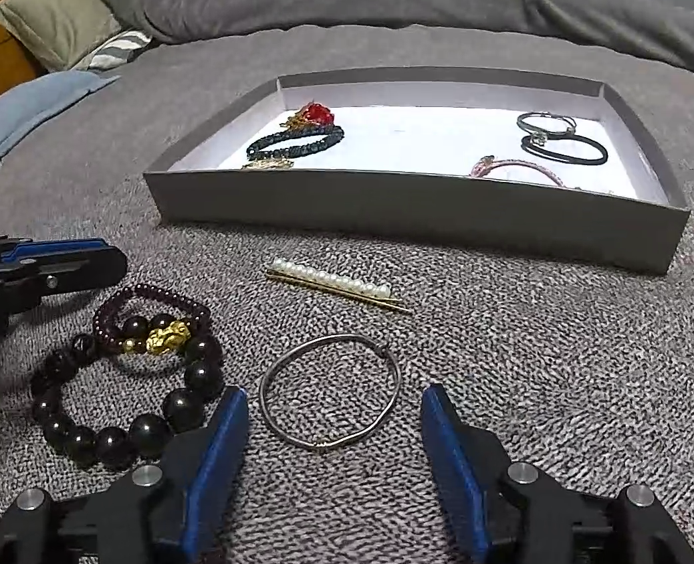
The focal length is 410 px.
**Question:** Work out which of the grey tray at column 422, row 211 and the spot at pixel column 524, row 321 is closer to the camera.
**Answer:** the spot at pixel column 524, row 321

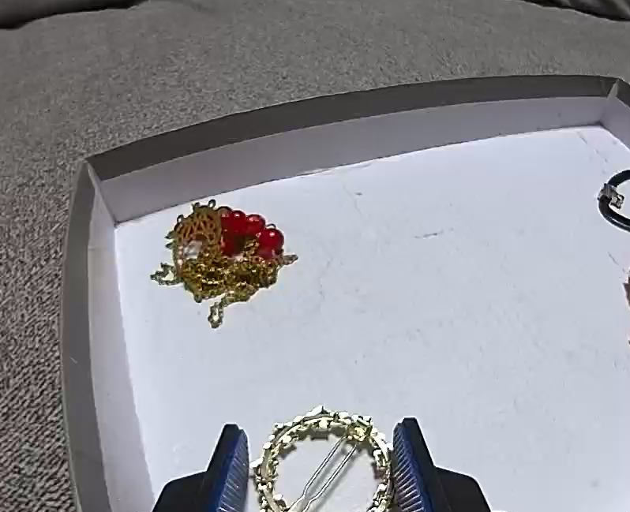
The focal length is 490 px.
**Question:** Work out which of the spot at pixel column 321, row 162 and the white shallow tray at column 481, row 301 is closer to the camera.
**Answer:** the white shallow tray at column 481, row 301

